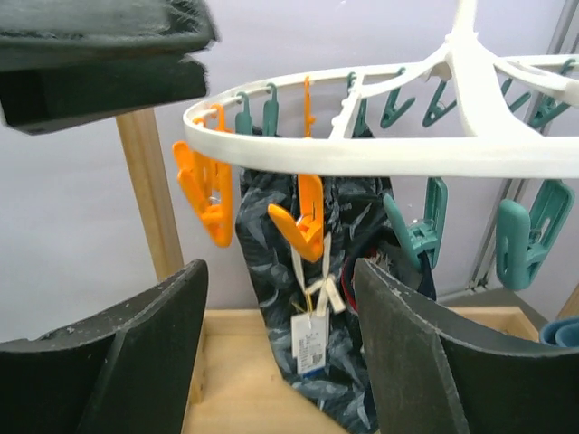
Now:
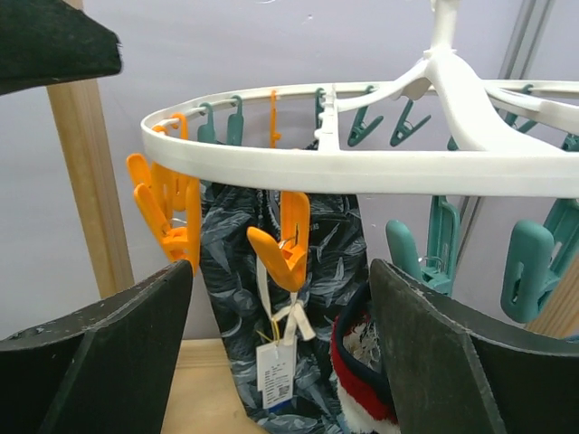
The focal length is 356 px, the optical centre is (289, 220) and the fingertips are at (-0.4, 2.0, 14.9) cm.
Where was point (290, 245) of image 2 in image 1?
[308, 220]
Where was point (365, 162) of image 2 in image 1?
[362, 149]
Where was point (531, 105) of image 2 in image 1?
[556, 85]
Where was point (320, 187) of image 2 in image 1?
[326, 171]
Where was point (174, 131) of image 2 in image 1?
[212, 121]
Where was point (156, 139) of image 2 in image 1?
[194, 131]
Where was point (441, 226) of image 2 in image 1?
[435, 196]
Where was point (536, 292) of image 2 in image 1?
[522, 264]
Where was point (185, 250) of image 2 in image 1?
[221, 225]
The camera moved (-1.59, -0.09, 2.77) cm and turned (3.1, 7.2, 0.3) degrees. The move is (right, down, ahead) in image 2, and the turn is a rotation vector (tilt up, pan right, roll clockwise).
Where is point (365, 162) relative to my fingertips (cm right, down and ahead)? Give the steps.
Same point in image 1: (362, 149)
Lens distortion: small
Without the rotation = (362, 149) rotated by (-3.1, -7.2, -0.3) degrees = (316, 170)
Disparity in x = 316 - 365 = -49 px
Pixels from centre = 316 - 289 = 27 px
Depth = (focal length * move right - pixels from centre * move ahead) / disparity = (356 * (-1.59) - 27 * 2.77) / (-49) = (-566.04 - 74.79) / (-49) = -640.83 / (-49) = 13.1 cm
Right of the camera = (x - centre x) * depth / focal length = (365 - 289) * 13.1 / 356 = 2.8 cm
Down from the camera = (y - centre y) * depth / focal length = (162 - 220) * 13.1 / 356 = -2.1 cm
From the fingertips = (right, down, depth) - fingertips = (2.8, -2.1, 13.1) - (-0.4, 2.0, 14.9) = (3.2, -4.1, -1.8) cm
Is that point where the fingertips would close? no
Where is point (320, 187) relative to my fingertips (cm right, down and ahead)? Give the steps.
Same point in image 1: (326, 171)
Lens distortion: small
Without the rotation = (326, 171) rotated by (-3.1, -7.2, -0.3) degrees = (281, 191)
Disparity in x = 281 - 320 = -39 px
Pixels from centre = 281 - 289 = -8 px
Depth = (focal length * move right - pixels from centre * move ahead) / disparity = (356 * (-1.59) - (-8) * 2.77) / (-39) = (-566.04 - (-22.16)) / (-39) = -543.88 / (-39) = 13.9 cm
Right of the camera = (x - centre x) * depth / focal length = (320 - 289) * 13.9 / 356 = 1.2 cm
Down from the camera = (y - centre y) * depth / focal length = (187 - 220) * 13.9 / 356 = -1.3 cm
From the fingertips = (right, down, depth) - fingertips = (1.2, -1.3, 13.9) - (-0.4, 2.0, 14.9) = (1.6, -3.3, -1.0) cm
Is that point where the fingertips would close? no
